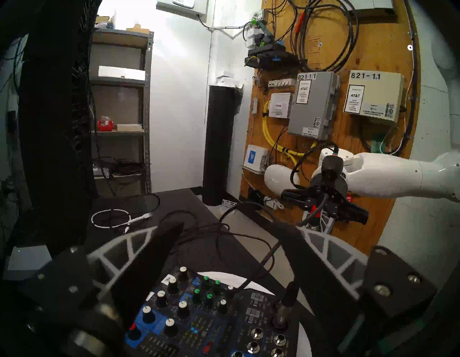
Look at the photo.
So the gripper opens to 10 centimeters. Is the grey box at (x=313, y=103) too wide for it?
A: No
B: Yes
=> B
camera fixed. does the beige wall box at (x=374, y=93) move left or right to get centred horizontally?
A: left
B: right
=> A
